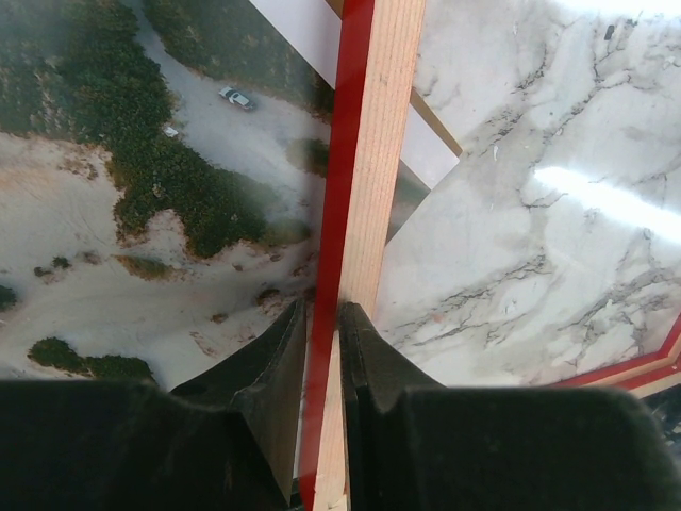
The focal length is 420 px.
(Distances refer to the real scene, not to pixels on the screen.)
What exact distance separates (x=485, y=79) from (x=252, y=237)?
107mm

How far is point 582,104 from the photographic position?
18.5 centimetres

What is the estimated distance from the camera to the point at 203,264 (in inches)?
5.53

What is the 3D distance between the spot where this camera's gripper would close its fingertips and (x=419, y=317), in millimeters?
71

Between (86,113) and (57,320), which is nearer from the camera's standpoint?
(86,113)

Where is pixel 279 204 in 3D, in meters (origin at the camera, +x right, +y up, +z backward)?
(-0.022, 0.019, -0.142)

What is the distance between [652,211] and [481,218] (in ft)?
0.439

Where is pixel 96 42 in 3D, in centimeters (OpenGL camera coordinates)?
(-6.1, 5.4, -10.2)

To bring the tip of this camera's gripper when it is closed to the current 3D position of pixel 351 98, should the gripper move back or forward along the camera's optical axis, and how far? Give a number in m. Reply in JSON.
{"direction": "back", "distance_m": 0.021}

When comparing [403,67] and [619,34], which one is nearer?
[403,67]

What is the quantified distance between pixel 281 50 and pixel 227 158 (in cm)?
3.5

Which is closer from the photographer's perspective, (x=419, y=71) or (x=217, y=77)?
(x=217, y=77)

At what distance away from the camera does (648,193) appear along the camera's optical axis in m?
0.236

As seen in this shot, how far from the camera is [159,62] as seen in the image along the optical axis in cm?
10.9

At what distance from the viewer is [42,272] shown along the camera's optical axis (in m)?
0.121

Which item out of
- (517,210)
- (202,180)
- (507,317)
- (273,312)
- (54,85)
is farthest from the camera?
(507,317)

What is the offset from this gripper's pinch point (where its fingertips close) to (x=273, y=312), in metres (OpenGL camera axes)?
(-0.020, -0.001, -0.012)

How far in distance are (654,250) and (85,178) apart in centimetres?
31.4

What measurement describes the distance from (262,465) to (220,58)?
0.104 m

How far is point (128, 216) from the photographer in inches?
4.88

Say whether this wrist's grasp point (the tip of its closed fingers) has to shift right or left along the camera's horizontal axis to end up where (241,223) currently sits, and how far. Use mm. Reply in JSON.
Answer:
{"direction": "left", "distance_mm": 28}

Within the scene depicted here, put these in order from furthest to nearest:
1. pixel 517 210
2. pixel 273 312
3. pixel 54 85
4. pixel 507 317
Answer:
pixel 507 317 > pixel 517 210 > pixel 273 312 > pixel 54 85

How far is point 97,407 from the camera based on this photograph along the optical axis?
0.107ft

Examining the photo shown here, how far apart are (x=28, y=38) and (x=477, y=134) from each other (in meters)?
0.147

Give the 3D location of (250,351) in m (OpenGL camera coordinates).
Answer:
(-0.021, -0.021, -0.096)

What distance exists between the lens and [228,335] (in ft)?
0.517

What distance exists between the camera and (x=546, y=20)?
0.519ft
